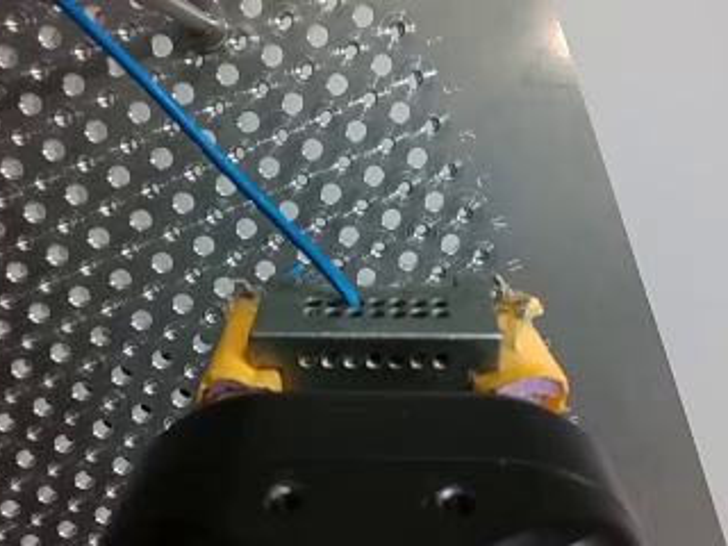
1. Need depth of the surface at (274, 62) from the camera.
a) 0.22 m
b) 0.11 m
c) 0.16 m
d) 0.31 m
d) 0.31 m
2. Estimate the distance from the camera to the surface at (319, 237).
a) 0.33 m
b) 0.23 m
a) 0.33 m
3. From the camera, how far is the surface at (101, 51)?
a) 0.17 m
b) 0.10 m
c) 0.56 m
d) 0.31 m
d) 0.31 m
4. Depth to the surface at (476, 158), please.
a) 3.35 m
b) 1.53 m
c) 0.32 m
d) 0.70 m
c) 0.32 m
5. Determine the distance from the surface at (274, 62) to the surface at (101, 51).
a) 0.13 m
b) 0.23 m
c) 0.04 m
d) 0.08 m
d) 0.08 m
